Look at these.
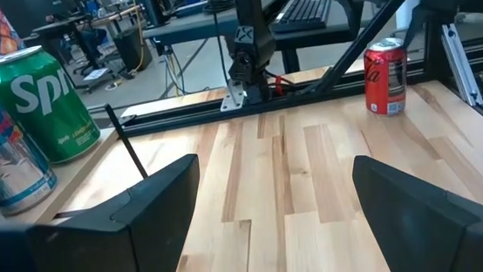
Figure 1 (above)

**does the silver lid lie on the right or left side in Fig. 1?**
Right

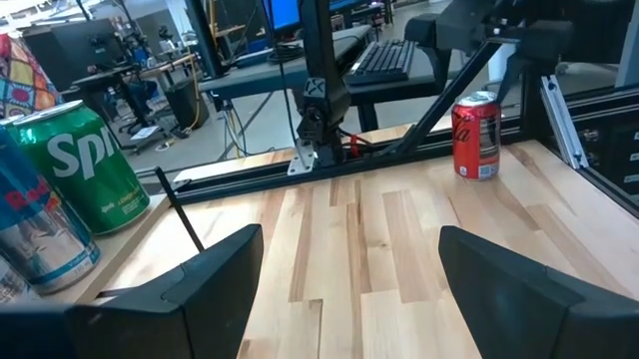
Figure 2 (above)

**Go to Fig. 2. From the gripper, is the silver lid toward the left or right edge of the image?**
Right

